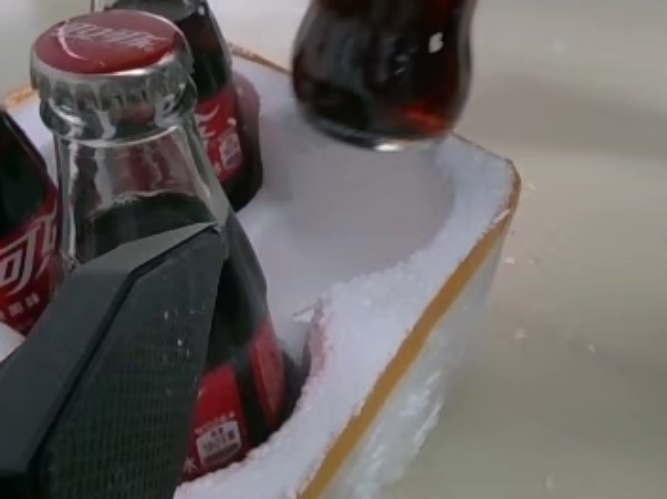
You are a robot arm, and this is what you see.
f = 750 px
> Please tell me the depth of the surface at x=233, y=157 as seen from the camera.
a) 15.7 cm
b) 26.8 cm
b)
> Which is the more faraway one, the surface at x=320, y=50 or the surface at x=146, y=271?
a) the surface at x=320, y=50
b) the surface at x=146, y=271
a)
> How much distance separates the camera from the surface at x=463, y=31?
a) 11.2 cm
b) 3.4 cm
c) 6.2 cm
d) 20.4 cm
d)
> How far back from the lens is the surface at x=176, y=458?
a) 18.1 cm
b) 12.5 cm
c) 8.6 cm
c)
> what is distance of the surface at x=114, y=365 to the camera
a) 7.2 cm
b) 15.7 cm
a)
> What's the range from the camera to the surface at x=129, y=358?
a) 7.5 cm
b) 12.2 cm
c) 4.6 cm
a)
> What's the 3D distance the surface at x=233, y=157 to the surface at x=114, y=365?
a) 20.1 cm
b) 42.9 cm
a)
